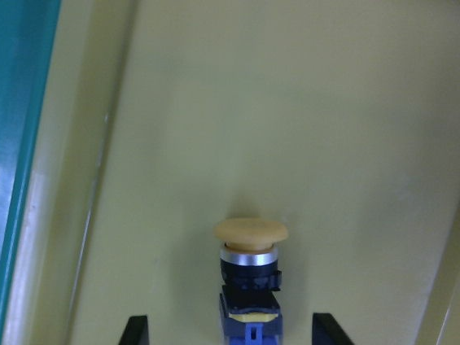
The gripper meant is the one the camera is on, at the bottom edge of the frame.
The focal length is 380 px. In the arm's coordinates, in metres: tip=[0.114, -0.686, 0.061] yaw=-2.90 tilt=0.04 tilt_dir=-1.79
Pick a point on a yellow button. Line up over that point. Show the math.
Yellow button: pixel (247, 301)
Spot straight below the gripper: (225, 315)
Offset right in the picture ≈ 0.011 m
Offset up in the picture ≈ 0.007 m
Picture right, in the arm's axes = (cos(yaw), sin(yaw)) = (cos(-2.90), sin(-2.90)) = (-0.971, -0.239)
Picture up, in the arm's axes = (-sin(yaw), cos(yaw)) = (0.239, -0.971)
Move = offset right · picture right + offset up · picture up = 0.011 · (-0.971, -0.239) + 0.007 · (0.239, -0.971) = (-0.009, -0.009) m
Goal = tip + move = (0.114, -0.686) + (-0.009, -0.009) = (0.105, -0.695) m
Length of the move = √((-0.009)² + (-0.009)²) = 0.013 m
Lined up before the move (within 0.02 m)? 0.013 < 0.02, so yes
